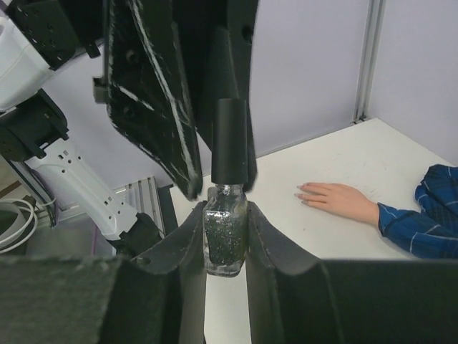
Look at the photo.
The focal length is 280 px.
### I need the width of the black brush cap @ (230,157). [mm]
roughly 14 mm

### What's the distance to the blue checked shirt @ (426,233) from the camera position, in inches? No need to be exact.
roughly 20 in

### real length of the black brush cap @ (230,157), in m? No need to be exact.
roughly 0.04 m

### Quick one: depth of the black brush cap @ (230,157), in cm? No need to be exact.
roughly 12 cm

